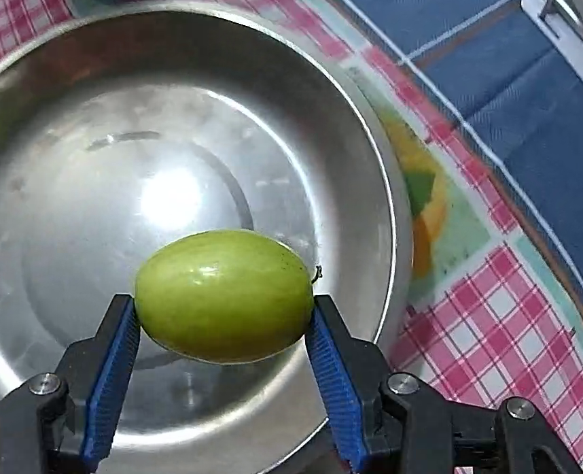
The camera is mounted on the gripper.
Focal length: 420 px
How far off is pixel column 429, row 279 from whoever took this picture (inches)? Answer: 7.2
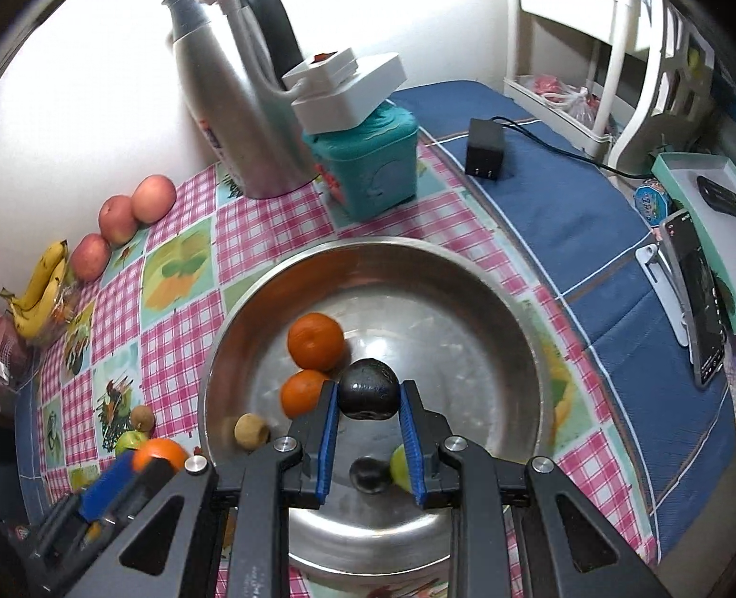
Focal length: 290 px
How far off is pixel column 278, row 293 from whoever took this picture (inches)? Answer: 8.5
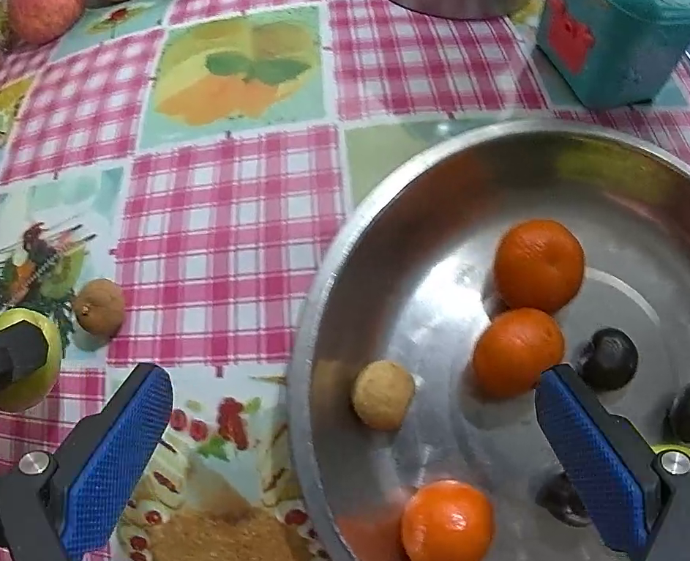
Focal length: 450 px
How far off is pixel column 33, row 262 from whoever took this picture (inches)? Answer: 8.8
